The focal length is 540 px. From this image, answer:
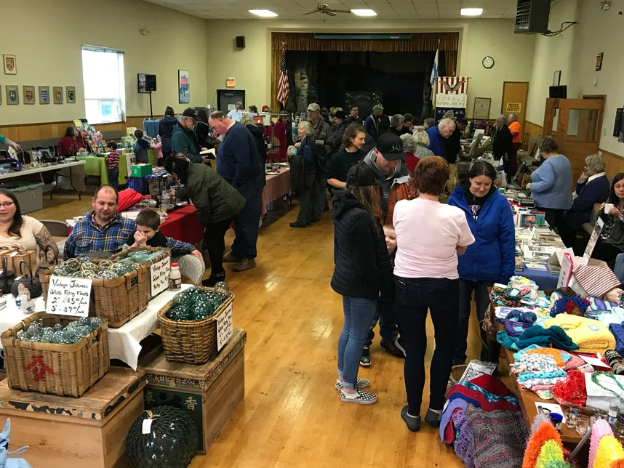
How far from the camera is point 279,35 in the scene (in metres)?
15.6

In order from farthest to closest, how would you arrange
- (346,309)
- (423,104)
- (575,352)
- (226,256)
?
(423,104)
(226,256)
(346,309)
(575,352)

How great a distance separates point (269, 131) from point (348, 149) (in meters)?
4.69

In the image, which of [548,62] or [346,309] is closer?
[346,309]

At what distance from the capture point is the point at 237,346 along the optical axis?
321cm

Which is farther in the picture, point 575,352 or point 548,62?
point 548,62

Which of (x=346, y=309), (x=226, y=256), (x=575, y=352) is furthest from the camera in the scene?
(x=226, y=256)

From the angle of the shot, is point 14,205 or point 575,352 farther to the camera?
point 14,205

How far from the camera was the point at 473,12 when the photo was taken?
12818 millimetres

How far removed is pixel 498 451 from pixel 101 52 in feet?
37.9

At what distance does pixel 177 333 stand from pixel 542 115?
10241 millimetres

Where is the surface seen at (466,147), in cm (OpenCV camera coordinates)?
(316, -177, 1099)

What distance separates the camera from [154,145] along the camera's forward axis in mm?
10569

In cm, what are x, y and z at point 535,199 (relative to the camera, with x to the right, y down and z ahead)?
(234, -36, 561)

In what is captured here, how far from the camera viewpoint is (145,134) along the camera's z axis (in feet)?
38.2

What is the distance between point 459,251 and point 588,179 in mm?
3633

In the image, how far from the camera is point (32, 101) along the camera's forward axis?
959 centimetres

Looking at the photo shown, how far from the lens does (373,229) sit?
9.78 ft

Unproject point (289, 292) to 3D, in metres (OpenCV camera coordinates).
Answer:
(-0.22, 0.57, 5.28)

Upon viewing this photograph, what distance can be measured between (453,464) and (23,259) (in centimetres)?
271

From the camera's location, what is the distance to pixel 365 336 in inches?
126

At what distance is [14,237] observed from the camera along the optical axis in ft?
11.9

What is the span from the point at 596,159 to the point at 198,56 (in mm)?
12562
